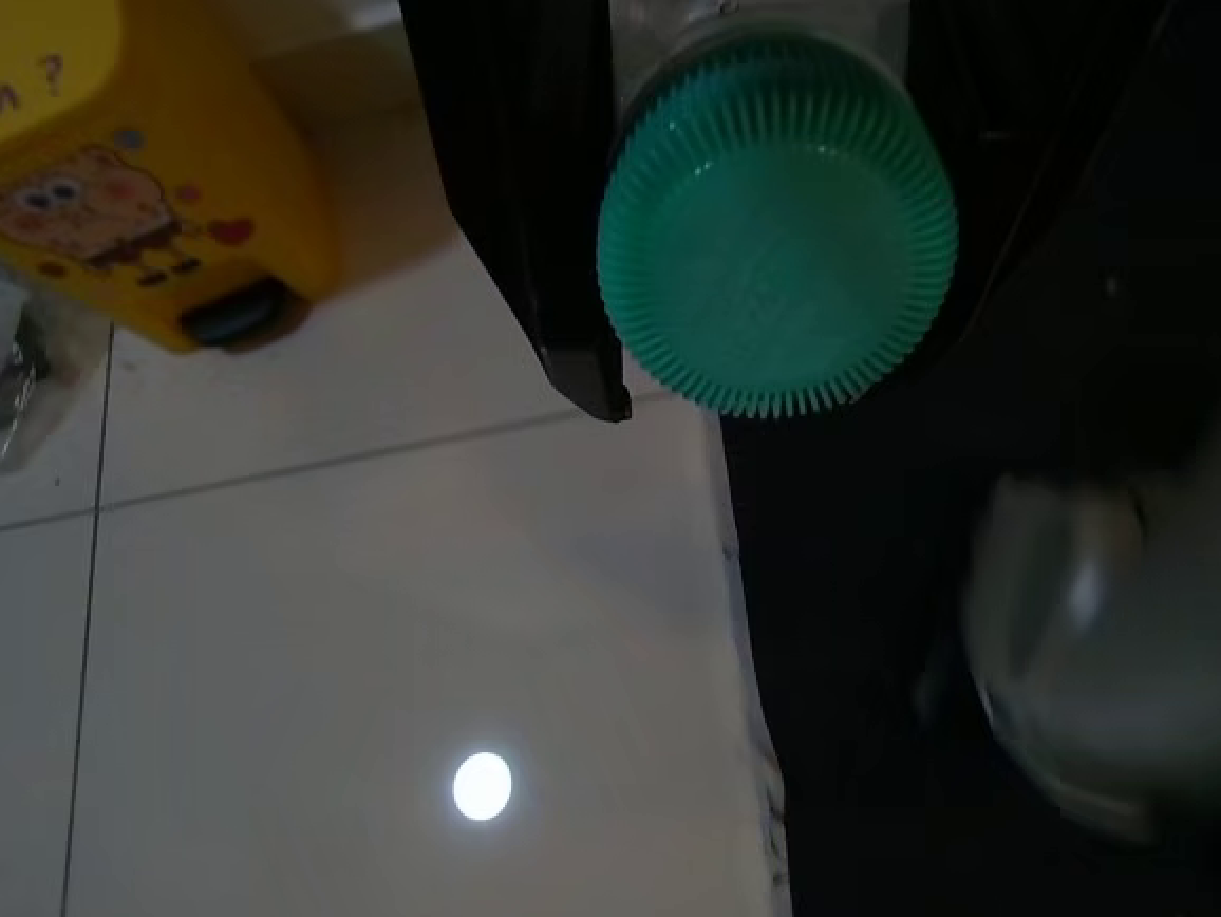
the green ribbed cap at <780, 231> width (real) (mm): 30
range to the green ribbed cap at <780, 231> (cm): 6.6
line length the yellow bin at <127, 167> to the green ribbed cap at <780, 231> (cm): 55.0
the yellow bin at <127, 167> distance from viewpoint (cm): 48.0
